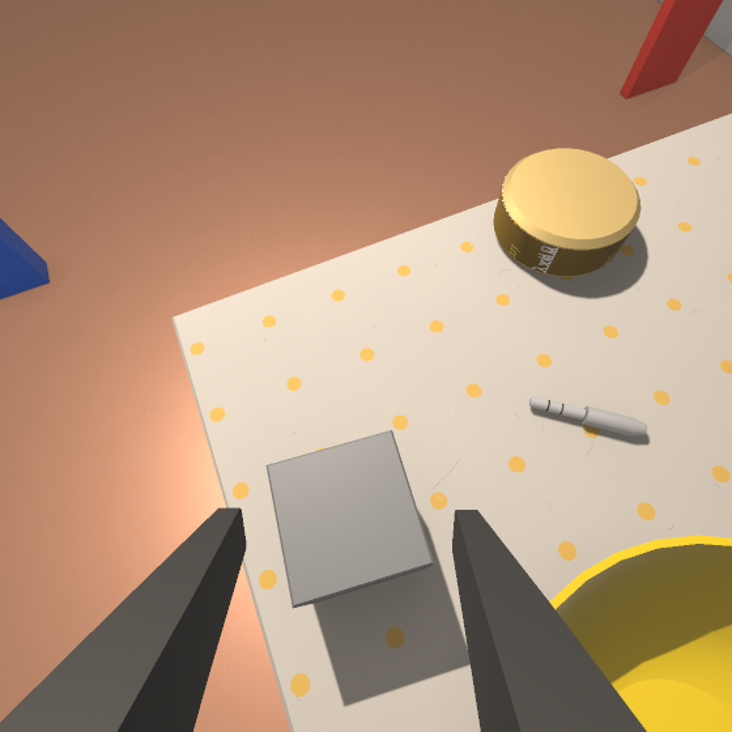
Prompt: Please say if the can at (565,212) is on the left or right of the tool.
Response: right

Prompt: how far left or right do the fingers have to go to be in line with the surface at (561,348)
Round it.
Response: right: 12 cm

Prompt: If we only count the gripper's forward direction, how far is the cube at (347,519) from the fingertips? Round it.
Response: around 4 cm

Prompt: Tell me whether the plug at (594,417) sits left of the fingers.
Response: no

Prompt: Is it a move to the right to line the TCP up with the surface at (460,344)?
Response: yes

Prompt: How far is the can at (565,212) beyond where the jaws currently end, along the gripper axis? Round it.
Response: around 19 cm

